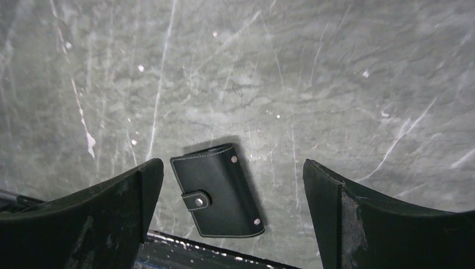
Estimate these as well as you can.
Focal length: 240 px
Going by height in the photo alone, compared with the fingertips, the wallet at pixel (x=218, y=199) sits lower.
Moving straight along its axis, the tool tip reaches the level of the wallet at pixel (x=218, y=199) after 1.2 in.
